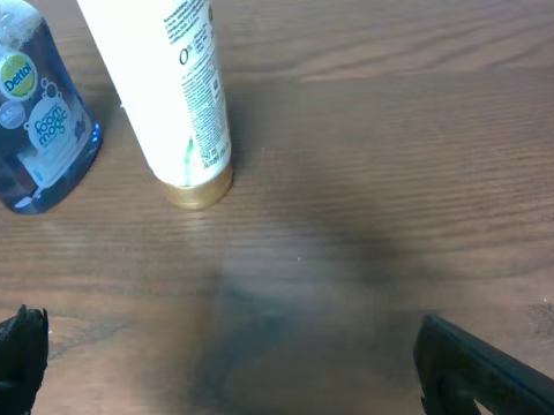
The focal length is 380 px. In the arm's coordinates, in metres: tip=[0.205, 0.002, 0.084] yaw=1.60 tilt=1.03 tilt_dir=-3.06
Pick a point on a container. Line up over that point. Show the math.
Container: pixel (155, 35)
Where the gripper would land: (248, 395)
Error right in the image: about -0.024 m
Error up in the image: about 0.098 m
Image right, in the arm's axes = (cos(yaw), sin(yaw)) = (cos(1.60), sin(1.60)) = (-0.029, 1.000)
Image up, in the arm's axes = (-sin(yaw), cos(yaw)) = (-1.000, -0.029)
Move = error right * image right + error up * image up = -0.024 * (-0.029, 1.000) + 0.098 * (-1.000, -0.029) = (-0.097, -0.027) m
Target = tip + move = (0.205, 0.002) + (-0.097, -0.027) = (0.108, -0.025) m
Distance to move = sqrt((-0.097)^2 + (-0.027)^2) = 0.101 m
Lined up to begin with (within 0.02 m)? 0.101 >= 0.02, so no
